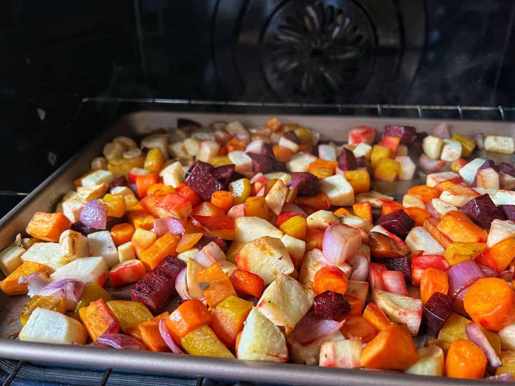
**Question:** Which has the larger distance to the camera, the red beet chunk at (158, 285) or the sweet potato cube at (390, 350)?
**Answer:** the red beet chunk

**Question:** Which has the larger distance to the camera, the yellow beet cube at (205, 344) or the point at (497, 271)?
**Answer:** the point at (497, 271)

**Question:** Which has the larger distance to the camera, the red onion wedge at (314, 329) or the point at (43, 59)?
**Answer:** the point at (43, 59)

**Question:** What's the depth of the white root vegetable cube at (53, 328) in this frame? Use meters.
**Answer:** 0.310 m

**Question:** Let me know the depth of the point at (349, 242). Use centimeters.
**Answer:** 34.5 cm

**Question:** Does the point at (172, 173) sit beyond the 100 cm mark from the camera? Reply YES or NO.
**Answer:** NO

